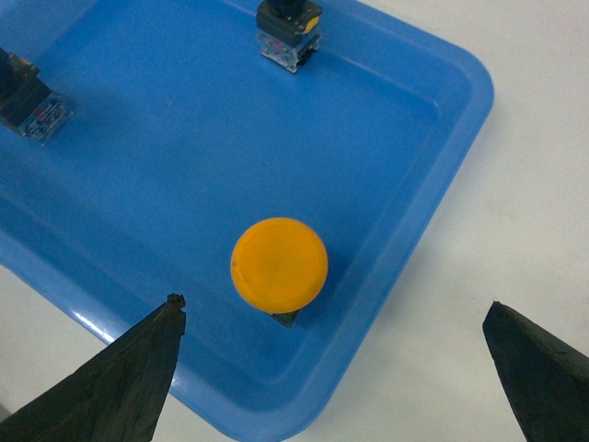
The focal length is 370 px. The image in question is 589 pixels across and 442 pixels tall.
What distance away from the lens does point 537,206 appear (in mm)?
234

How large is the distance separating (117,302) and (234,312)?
0.215 ft

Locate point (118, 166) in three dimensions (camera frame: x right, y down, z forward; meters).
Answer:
(-0.123, -0.042, 0.247)

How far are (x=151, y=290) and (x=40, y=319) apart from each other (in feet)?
0.226

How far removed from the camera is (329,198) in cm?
23.6

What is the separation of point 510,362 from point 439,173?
0.137 meters

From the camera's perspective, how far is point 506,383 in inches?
3.68

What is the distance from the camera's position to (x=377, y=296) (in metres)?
0.188

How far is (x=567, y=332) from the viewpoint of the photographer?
21.0 cm

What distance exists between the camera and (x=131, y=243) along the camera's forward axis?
229mm

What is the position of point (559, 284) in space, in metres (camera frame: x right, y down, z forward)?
(0.155, 0.034, 0.218)

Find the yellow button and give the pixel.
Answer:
(280,262)

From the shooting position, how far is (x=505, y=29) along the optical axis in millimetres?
280

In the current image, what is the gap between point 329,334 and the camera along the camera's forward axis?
188 millimetres

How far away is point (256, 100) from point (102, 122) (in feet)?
0.361

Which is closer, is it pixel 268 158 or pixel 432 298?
pixel 432 298

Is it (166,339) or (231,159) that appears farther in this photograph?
(231,159)

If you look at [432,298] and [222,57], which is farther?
[222,57]
